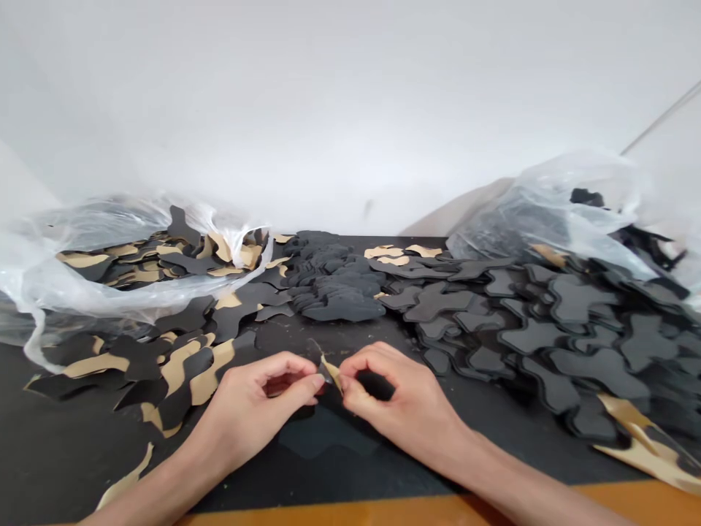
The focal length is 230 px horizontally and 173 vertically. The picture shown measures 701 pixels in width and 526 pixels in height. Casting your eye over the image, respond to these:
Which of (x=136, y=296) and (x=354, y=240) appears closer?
(x=136, y=296)

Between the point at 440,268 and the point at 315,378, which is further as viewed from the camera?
the point at 440,268

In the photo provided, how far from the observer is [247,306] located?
334mm

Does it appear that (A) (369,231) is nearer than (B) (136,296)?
No

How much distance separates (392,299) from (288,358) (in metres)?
0.223

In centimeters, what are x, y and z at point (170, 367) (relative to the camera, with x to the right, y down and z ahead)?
(-20.3, 15.7, 22.8)

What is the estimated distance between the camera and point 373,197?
57.0 centimetres

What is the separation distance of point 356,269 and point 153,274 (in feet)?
1.067

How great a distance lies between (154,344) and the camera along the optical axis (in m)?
0.254

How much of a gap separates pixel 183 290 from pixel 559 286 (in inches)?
19.46

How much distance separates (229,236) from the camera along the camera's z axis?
35.3 cm

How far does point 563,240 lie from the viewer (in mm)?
404

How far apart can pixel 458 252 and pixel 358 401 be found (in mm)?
476

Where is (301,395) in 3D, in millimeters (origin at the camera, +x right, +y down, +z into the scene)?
(-40, 144, 181)

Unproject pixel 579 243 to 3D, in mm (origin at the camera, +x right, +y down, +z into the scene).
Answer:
(332, -38, 397)

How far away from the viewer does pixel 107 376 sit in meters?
0.207

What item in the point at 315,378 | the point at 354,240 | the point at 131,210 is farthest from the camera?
the point at 354,240

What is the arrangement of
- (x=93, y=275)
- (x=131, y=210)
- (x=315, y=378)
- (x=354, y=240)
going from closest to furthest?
1. (x=315, y=378)
2. (x=93, y=275)
3. (x=131, y=210)
4. (x=354, y=240)

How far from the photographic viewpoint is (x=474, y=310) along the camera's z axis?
340 millimetres

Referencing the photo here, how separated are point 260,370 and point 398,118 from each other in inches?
26.98

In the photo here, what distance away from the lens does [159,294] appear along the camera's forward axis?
0.267 m

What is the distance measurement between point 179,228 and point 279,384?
0.345 m

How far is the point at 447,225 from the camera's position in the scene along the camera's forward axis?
66.2 centimetres
